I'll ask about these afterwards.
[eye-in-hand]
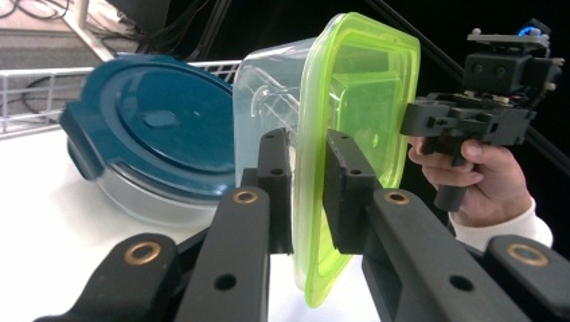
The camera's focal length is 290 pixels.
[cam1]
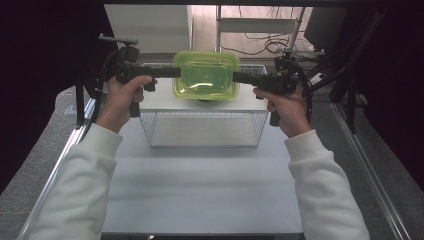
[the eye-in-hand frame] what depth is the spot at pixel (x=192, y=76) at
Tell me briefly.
Close to 25.9 cm.
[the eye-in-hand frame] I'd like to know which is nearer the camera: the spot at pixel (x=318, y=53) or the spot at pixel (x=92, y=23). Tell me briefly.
Looks like the spot at pixel (x=318, y=53).
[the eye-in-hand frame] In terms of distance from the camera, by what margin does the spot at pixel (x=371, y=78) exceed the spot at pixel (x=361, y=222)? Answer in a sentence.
The spot at pixel (x=371, y=78) is 10.8 cm farther back.
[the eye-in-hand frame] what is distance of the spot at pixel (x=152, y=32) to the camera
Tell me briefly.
Close to 162.7 cm.
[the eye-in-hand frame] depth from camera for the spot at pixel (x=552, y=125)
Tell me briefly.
Estimated at 101.1 cm.
